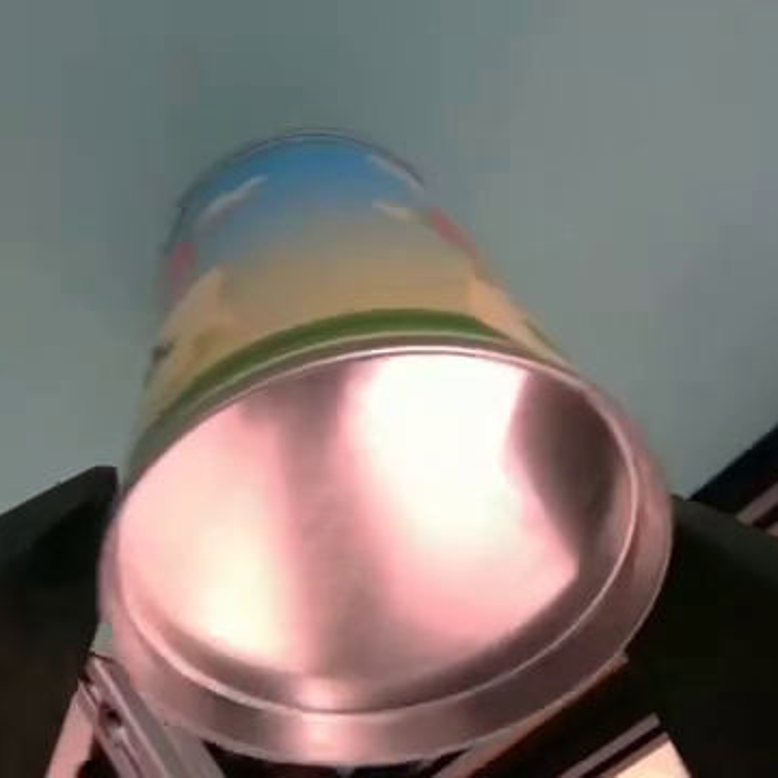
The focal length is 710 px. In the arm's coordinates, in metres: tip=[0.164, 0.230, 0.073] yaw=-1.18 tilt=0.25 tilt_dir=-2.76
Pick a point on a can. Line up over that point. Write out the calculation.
Can: at (392, 537)
Where the gripper would land: (367, 509)
Error right in the picture ≈ 0.000 m
Error up in the picture ≈ 0.014 m (measured parallel to the ground, though from here the point appears below the landing spot)
Picture right, in the arm's axes = (cos(yaw), sin(yaw)) = (cos(-1.18), sin(-1.18)) = (0.381, -0.925)
Picture up, in the arm's axes = (-sin(yaw), cos(yaw)) = (0.925, 0.381)
Move = error right × picture right + error up × picture up = 0.000 × (0.381, -0.925) + 0.014 × (0.925, 0.381) = (0.013, 0.005) m
Target = tip + move = (0.164, 0.230) + (0.013, 0.005) = (0.177, 0.235) m
Length of the move = √(0.013² + 0.005²) = 0.014 m
Lined up before the move (within 0.02 m)? 0.014 < 0.02, so yes
